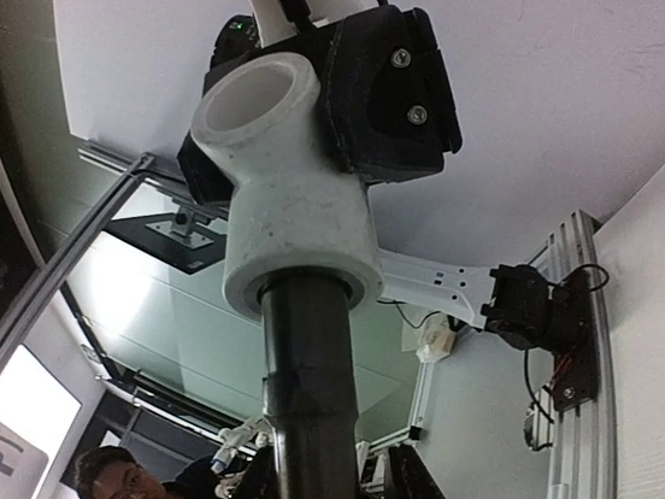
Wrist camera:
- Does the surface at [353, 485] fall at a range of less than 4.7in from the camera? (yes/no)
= Yes
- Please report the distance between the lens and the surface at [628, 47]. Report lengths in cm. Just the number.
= 36.3
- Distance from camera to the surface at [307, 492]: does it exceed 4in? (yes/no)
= No
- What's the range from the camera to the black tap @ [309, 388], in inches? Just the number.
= 2.9
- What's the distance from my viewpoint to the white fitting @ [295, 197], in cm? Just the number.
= 9.0
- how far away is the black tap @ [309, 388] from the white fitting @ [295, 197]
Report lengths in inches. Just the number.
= 1.6
